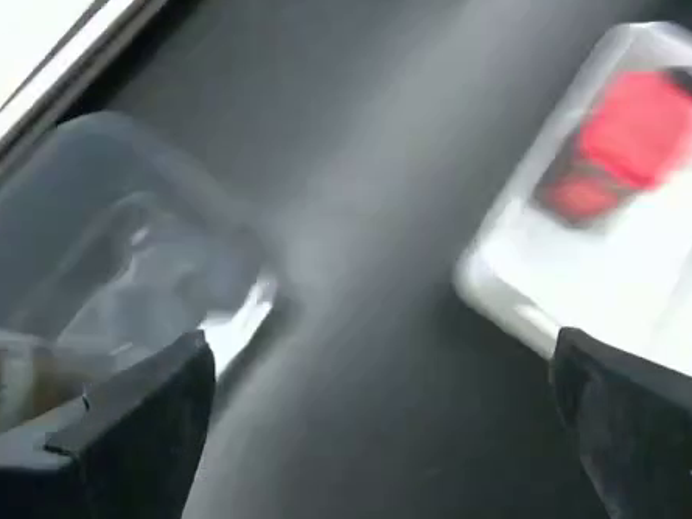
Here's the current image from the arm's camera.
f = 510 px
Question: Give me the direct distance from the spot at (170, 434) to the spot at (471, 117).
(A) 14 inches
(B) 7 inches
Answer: A

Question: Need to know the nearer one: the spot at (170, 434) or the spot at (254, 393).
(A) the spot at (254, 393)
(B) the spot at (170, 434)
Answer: B

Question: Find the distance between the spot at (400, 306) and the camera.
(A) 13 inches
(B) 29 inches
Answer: A

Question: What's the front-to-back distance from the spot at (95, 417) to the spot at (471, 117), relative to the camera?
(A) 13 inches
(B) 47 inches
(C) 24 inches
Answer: A

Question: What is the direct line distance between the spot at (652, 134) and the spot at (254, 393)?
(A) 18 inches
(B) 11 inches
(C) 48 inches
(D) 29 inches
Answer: B

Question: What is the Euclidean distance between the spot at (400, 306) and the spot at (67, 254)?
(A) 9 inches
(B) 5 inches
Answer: A

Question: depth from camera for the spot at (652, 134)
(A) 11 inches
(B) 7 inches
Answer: A

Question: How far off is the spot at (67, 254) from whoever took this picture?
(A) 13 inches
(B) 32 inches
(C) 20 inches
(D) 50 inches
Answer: A

